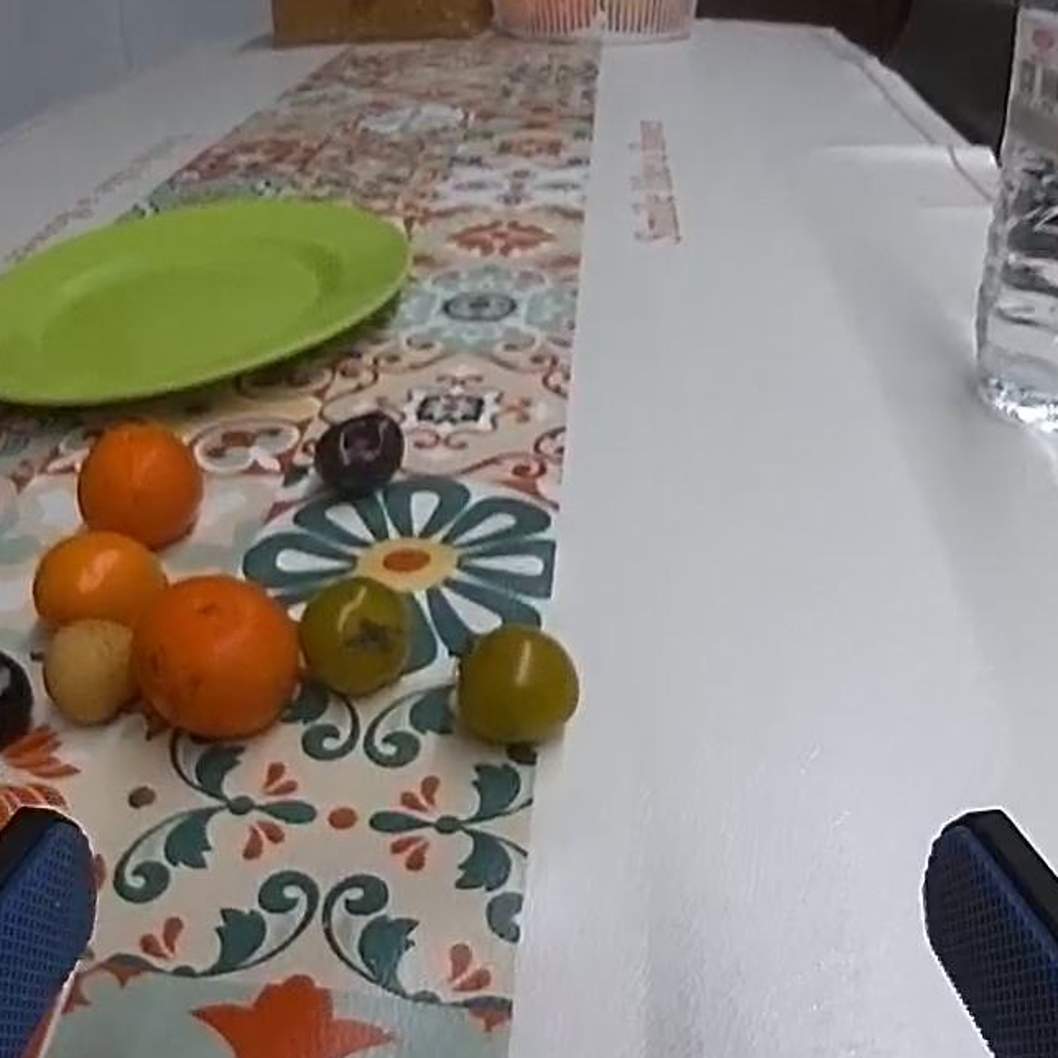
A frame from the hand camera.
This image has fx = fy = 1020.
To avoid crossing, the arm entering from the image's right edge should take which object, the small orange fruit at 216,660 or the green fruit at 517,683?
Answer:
the green fruit
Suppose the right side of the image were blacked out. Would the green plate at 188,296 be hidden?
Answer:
no
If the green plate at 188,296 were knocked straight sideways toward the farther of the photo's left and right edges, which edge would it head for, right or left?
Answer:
right
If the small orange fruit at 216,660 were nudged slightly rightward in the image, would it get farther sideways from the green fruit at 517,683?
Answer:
no
